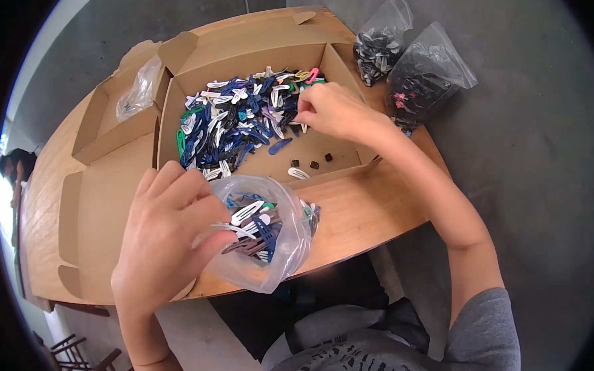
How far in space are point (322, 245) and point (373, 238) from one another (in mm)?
82

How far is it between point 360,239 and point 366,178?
4.01 inches

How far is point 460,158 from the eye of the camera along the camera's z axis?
30.7 cm

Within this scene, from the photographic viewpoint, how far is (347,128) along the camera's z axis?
20.5cm

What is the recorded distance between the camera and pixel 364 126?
0.645 feet

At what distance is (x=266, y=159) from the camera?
332mm

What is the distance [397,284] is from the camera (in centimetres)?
70.0

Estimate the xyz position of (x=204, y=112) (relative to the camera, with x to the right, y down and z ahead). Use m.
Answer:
(-0.171, -0.133, 0.331)

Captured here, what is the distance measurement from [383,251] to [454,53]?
77.1 cm

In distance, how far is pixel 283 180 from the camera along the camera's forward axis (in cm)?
32.1

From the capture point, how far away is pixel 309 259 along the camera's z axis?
287 mm

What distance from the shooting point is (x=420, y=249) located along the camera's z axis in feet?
1.747

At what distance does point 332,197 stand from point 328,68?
26.4 cm

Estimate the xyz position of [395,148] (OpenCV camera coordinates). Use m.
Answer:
(0.100, -0.038, 0.189)

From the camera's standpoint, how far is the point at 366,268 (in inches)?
15.97

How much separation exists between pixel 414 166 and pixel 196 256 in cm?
21.9

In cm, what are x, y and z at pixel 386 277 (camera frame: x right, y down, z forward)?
(35.2, 37.1, 70.6)

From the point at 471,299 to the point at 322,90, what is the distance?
29.6 centimetres
